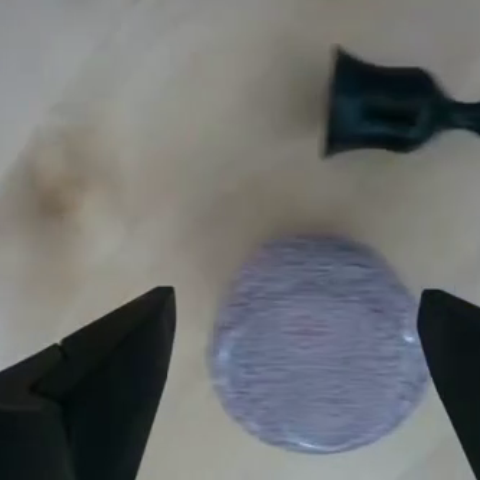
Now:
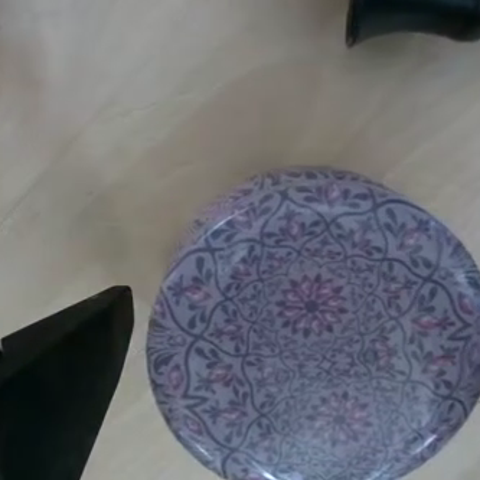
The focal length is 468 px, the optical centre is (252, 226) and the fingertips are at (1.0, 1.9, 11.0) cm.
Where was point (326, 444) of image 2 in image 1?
[329, 417]
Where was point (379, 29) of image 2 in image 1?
[345, 149]
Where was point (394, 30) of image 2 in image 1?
[355, 149]
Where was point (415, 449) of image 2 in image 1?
[390, 418]
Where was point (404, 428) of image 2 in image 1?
[380, 404]
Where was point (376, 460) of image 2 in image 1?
[364, 426]
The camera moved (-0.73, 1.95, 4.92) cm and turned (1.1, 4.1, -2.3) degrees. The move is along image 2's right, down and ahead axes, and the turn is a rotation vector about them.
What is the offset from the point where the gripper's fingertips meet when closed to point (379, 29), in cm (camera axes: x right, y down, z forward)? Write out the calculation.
Same point in image 1: (345, 149)
Lens distortion: small
Without the rotation = (345, 149) rotated by (-1.1, -4.1, 2.3) degrees = (313, 162)
Shift in y = 162 − 29 = 133 px
Pixels from centre = 162 − 226 = -64 px
Depth = (focal length × move down − pixels from centre × move ahead) / shift = (468 × 1.95 − (-64) × 4.92) / 133 = (912.6 − (-314.88)) / 133 = 1227.48 / 133 = 9.2 cm
Right of the camera = (x − centre x) × depth / focal length = (379 − 252) × 9.2 / 468 = 2.5 cm
Down from the camera = (y − centre y) × depth / focal length = (29 − 226) × 9.2 / 468 = -3.9 cm
Offset = (right, down, depth) − fingertips = (2.5, -3.9, 9.2) − (1.0, 1.9, 11.0) = (1.5, -5.8, -1.8) cm
Between the fingers? no
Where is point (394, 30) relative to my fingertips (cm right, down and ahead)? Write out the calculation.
Same point in image 1: (355, 149)
Lens distortion: small
Without the rotation = (355, 149) rotated by (-1.1, -4.1, 2.3) degrees = (323, 163)
Shift in y = 163 − 30 = 133 px
Pixels from centre = 163 − 226 = -63 px
Depth = (focal length × move down − pixels from centre × move ahead) / shift = (468 × 1.95 − (-63) × 4.92) / 133 = (912.6 − (-309.96)) / 133 = 1222.56 / 133 = 9.2 cm
Right of the camera = (x − centre x) × depth / focal length = (394 − 252) × 9.2 / 468 = 2.8 cm
Down from the camera = (y − centre y) × depth / focal length = (30 − 226) × 9.2 / 468 = -3.9 cm
Offset = (right, down, depth) − fingertips = (2.8, -3.9, 9.2) − (1.0, 1.9, 11.0) = (1.8, -5.8, -1.8) cm
Between the fingers? no
